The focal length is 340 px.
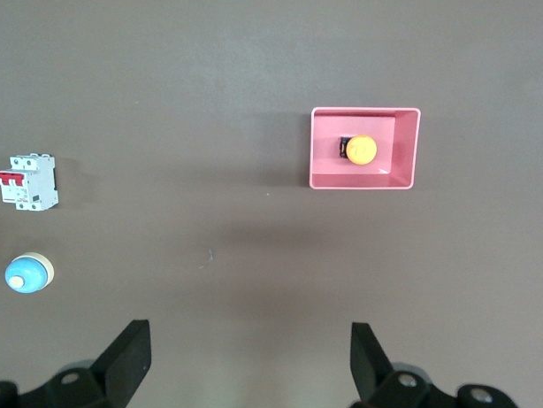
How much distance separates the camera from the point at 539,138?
52.6cm

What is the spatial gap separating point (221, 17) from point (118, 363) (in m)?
0.480

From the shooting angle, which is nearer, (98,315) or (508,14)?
(508,14)

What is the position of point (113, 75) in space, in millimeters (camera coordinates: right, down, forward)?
(-229, -186, 497)

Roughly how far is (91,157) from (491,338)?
75.7 centimetres

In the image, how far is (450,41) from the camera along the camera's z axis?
0.489 m

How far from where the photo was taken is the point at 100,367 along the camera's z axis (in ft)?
0.374

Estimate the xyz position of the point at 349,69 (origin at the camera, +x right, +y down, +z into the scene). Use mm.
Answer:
(114, -196, 498)

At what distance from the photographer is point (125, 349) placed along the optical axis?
0.125 m

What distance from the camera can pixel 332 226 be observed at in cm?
55.8

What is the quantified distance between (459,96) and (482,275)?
1.009 ft

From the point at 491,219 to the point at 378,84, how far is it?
0.966ft

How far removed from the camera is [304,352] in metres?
0.619

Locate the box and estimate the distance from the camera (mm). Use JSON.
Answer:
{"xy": [363, 181], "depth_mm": 503}

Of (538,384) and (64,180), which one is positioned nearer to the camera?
(64,180)

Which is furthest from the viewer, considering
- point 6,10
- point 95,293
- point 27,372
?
point 27,372

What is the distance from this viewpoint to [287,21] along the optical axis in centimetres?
48.1

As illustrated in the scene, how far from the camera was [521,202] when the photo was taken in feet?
1.810
